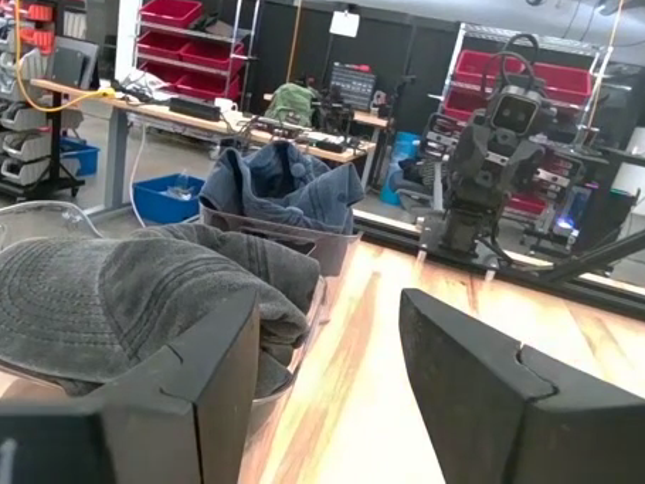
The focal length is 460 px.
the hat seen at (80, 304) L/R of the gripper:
Left
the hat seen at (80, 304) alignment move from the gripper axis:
Left 0.116 m, down 0.057 m
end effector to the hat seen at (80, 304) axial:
0.107 m
